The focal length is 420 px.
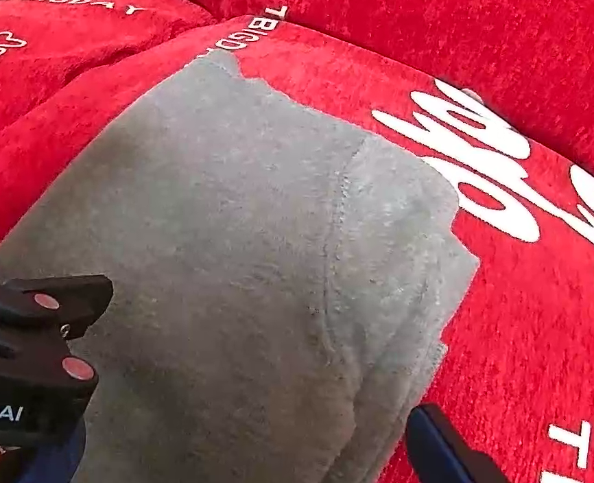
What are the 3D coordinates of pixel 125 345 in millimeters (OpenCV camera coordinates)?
(-67, 40, 153)

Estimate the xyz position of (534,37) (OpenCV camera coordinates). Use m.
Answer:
(0.246, -0.213, 0.346)

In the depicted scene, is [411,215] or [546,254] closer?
[411,215]

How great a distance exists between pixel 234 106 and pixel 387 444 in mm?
216

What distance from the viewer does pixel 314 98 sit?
356 mm

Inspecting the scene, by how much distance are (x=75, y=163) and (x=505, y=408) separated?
0.27 m

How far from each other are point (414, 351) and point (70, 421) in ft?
0.46

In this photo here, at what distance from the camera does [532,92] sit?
38.7cm

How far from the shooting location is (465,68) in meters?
0.41

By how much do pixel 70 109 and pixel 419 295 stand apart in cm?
29.7

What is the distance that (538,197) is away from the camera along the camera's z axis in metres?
0.35

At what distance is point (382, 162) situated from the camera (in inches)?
9.73

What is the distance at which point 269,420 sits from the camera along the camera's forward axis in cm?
14.0

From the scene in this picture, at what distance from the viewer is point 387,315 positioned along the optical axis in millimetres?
176

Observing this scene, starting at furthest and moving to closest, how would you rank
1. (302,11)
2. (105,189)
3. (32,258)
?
1. (302,11)
2. (105,189)
3. (32,258)

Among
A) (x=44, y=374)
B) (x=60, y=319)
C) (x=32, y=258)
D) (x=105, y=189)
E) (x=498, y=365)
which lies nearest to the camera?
(x=44, y=374)

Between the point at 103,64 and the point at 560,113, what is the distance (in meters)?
0.49

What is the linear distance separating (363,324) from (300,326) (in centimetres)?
2.7

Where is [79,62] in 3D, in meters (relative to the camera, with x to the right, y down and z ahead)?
(-0.216, -0.193, 0.370)

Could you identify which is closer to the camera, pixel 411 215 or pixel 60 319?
pixel 60 319

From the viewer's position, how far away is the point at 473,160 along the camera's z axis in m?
0.35

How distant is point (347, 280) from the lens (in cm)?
18.3
